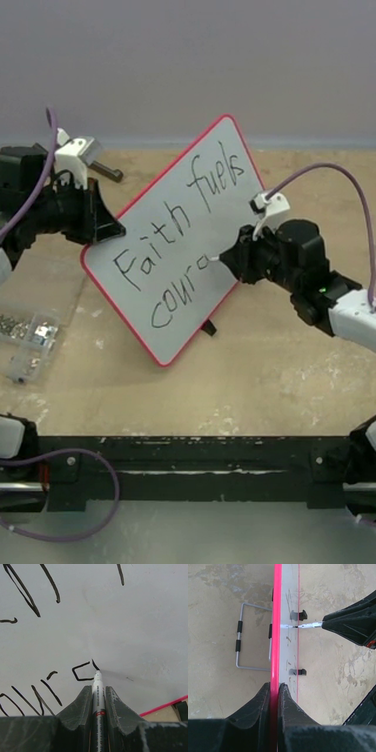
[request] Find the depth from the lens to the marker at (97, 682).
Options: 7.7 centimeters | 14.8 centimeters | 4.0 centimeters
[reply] 14.8 centimeters
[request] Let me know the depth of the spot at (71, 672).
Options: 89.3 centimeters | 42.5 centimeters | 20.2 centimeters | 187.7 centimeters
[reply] 20.2 centimeters
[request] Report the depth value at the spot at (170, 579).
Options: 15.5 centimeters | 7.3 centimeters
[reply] 15.5 centimeters
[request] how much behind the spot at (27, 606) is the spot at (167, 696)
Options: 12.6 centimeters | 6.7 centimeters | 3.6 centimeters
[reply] 6.7 centimeters
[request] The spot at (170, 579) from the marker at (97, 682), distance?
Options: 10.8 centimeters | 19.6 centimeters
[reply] 10.8 centimeters
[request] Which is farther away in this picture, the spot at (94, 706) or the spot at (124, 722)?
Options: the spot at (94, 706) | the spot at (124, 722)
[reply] the spot at (94, 706)
